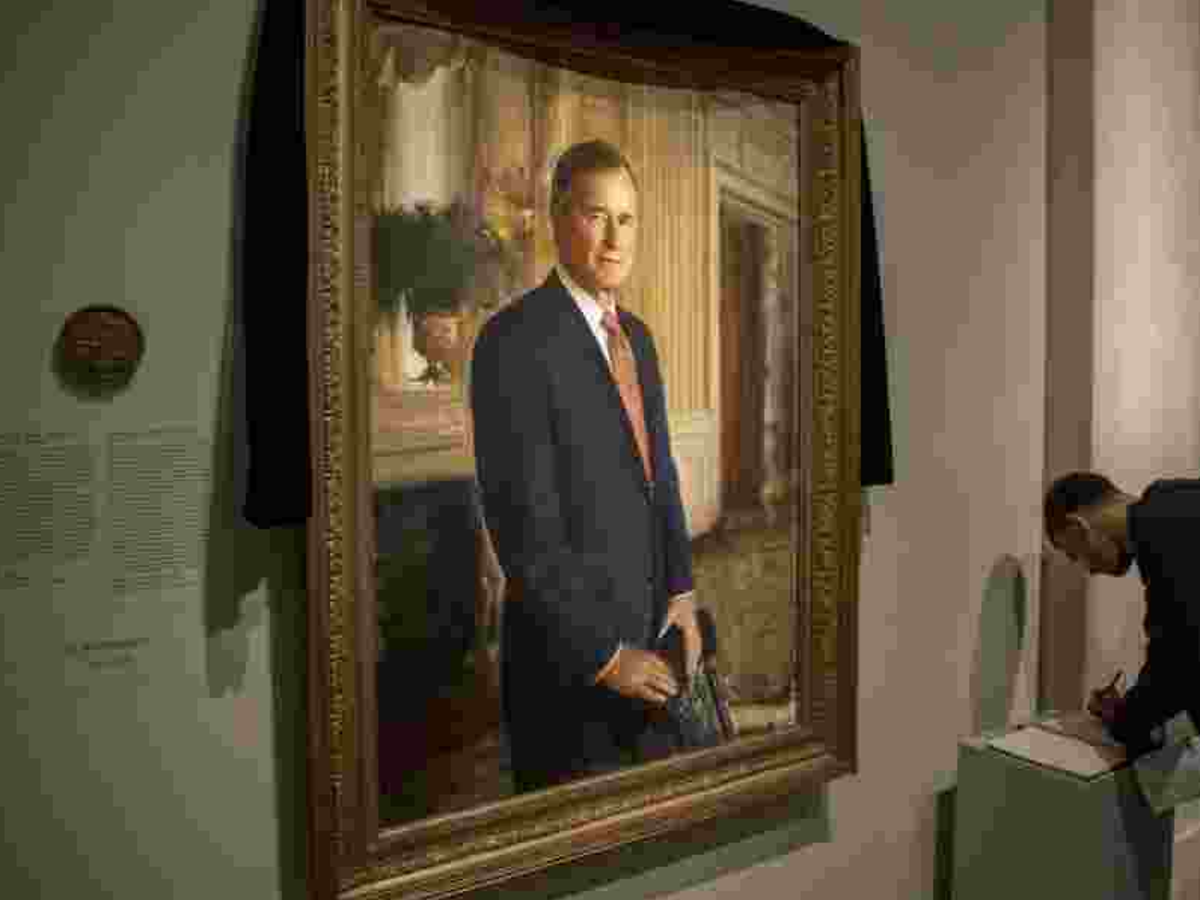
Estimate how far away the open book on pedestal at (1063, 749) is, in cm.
248.9
